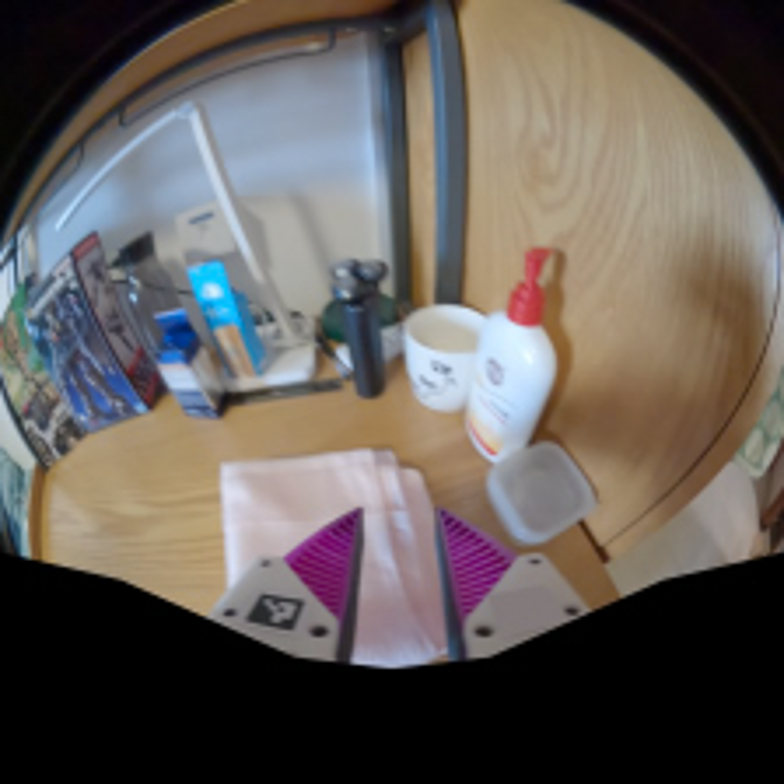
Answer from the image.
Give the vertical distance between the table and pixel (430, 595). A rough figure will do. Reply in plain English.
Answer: Its height is 2 centimeters.
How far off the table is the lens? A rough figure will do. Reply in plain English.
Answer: It's 27 centimeters up.
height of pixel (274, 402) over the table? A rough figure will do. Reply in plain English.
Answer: It's 0 centimeters up.
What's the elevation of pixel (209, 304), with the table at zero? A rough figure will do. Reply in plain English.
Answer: Its height is 14 centimeters.
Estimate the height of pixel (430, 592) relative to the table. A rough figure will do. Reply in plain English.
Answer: Its height is 2 centimeters.
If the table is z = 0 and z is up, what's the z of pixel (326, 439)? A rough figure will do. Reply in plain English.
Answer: Its height is 0 centimeters.
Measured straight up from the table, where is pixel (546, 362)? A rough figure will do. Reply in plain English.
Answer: It's 14 centimeters up.
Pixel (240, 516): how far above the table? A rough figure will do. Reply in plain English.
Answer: It's 4 centimeters up.
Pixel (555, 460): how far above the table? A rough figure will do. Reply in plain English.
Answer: Its height is 4 centimeters.
